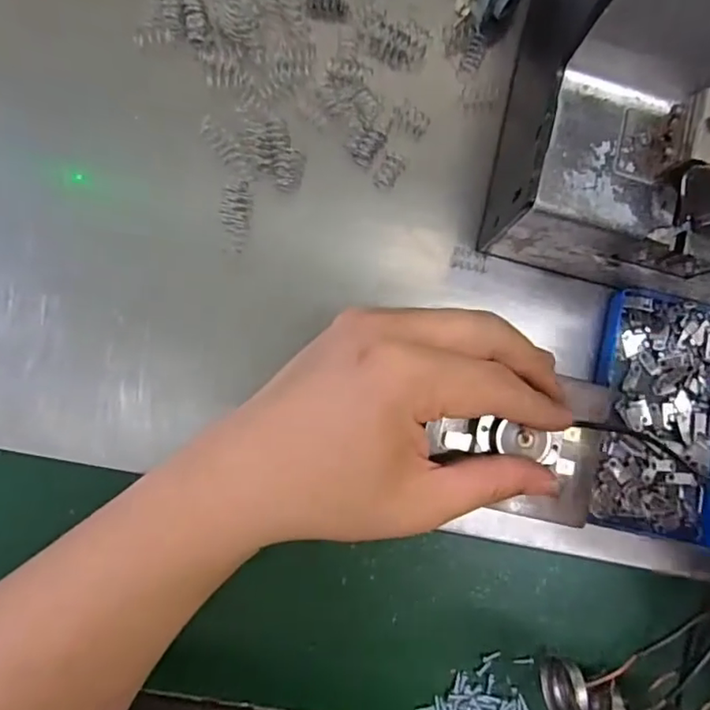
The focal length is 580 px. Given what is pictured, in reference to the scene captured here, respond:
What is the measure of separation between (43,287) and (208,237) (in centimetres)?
7.5

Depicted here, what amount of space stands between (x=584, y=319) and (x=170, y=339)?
7.92 inches

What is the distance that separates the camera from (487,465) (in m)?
0.227

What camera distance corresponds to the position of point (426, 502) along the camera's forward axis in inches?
8.67

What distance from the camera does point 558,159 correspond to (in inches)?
7.94

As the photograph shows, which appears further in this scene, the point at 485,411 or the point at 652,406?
the point at 652,406

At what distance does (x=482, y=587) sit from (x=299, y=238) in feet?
0.658

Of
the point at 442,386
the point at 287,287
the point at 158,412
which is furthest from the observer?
the point at 287,287

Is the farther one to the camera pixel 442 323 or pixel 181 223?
pixel 181 223

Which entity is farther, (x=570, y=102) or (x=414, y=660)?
(x=414, y=660)

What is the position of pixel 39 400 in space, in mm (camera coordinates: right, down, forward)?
(-136, 19, 267)

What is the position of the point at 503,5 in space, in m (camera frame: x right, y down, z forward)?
(0.073, -0.171, 0.271)

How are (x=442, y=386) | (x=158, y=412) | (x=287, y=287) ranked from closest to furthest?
(x=442, y=386) → (x=158, y=412) → (x=287, y=287)

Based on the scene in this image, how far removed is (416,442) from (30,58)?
26.5 centimetres

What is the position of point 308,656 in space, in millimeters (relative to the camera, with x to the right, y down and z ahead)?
(-22, 148, 293)

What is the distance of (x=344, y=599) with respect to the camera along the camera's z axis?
0.292 metres

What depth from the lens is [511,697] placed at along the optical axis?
289mm

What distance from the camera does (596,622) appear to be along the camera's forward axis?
0.293m

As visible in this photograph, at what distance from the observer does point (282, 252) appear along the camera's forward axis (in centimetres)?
29.8

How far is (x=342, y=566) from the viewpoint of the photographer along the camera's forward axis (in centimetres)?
29.1

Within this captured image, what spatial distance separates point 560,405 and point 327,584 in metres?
0.147

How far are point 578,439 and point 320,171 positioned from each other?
7.14 inches

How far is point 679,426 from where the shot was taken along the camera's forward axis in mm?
271
